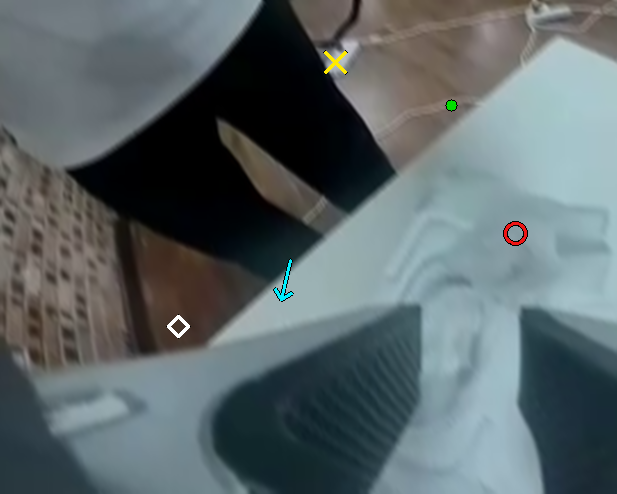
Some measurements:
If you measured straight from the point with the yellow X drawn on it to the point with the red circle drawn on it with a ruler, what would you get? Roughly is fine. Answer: 167 cm
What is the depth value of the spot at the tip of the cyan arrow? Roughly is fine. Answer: 29 cm
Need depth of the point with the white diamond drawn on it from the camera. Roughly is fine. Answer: 152 cm
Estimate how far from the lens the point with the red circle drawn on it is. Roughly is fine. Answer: 20 cm
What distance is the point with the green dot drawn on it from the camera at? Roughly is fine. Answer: 117 cm
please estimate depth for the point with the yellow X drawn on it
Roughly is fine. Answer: 160 cm
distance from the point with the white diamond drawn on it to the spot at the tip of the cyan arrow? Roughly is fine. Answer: 136 cm
